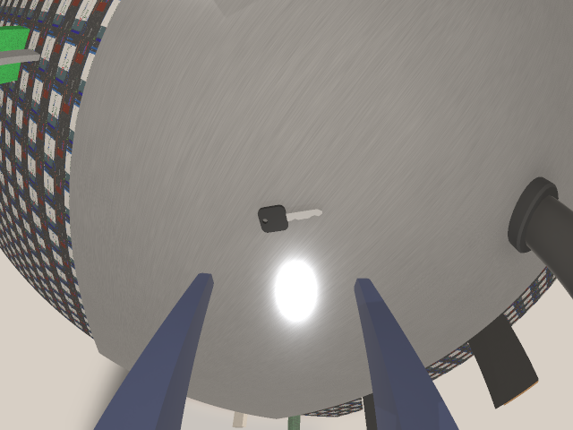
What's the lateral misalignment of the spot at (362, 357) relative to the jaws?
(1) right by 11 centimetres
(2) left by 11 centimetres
1

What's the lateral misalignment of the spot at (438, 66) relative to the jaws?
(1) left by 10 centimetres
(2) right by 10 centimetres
2

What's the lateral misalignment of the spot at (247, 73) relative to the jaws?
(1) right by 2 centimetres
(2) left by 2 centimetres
2

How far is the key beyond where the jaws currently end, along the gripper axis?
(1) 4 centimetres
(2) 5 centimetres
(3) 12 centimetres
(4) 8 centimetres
2

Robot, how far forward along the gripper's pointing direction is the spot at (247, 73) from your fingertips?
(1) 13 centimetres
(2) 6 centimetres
2

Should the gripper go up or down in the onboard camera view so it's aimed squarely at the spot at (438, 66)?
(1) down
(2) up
2

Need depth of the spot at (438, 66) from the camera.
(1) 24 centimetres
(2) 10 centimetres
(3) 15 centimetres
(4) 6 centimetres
2

